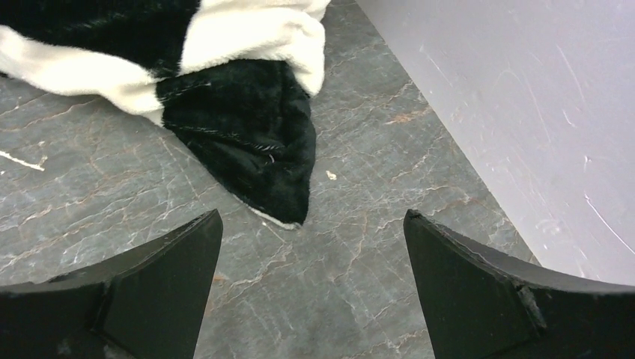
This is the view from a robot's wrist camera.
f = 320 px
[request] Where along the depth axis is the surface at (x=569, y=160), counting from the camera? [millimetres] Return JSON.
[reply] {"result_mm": 269}
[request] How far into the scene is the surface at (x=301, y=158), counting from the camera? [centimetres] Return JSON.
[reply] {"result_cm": 24.4}
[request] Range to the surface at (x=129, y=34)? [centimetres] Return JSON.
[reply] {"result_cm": 18.2}
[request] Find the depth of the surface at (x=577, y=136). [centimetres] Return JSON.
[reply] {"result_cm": 26.1}
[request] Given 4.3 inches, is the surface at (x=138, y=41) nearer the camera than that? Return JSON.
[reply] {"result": false}
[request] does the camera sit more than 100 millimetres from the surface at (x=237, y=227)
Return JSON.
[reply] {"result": true}
